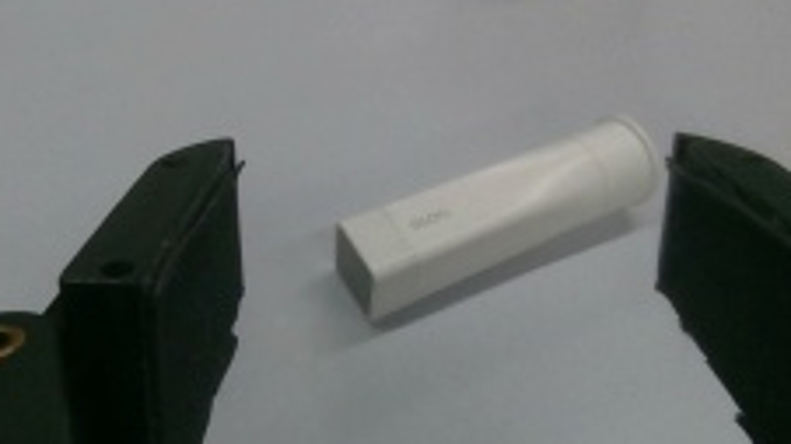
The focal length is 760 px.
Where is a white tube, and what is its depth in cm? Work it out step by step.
Pixel: (460, 225)
Opposite edges: (479, 172), (515, 252)
Size in the image = sqrt((515 - 479)^2 + (252 - 172)^2) = 88 px
Real size: about 2.2 cm
Depth = focal length * real size / size in the image = 760 * 2.2 / 88 = 19.0 cm
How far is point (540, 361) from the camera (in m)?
0.183
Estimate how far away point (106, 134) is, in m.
0.225
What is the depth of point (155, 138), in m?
0.226
